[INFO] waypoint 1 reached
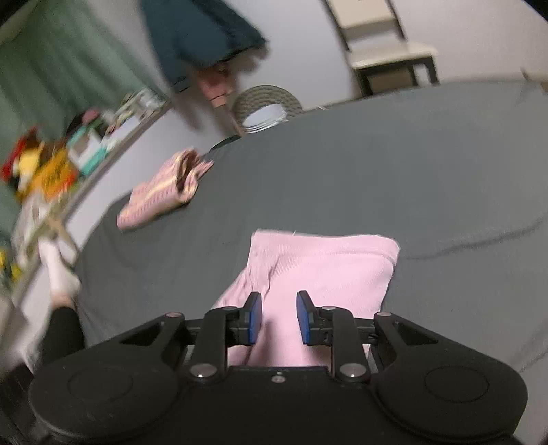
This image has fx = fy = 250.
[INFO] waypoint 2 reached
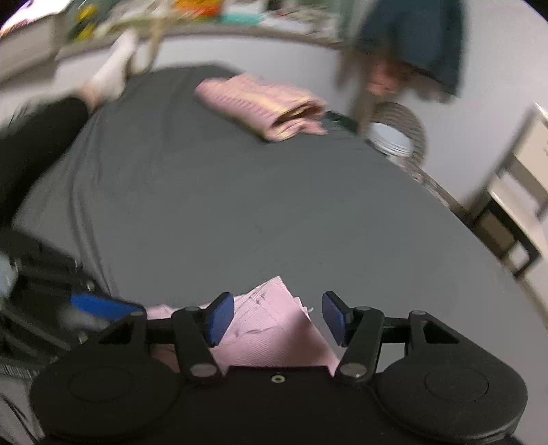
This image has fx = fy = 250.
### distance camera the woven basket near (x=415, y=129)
About 126cm.

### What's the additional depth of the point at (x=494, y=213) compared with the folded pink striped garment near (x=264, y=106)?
About 34cm.

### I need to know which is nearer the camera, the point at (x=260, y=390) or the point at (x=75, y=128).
The point at (x=260, y=390).

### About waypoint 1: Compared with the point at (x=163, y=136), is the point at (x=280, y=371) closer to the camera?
Yes.

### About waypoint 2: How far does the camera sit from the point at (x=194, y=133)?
About 41cm.

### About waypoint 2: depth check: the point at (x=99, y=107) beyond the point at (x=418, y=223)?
Yes.

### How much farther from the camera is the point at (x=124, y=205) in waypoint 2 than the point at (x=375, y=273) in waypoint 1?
9cm.

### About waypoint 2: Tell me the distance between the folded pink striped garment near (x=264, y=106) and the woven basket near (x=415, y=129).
About 128cm.

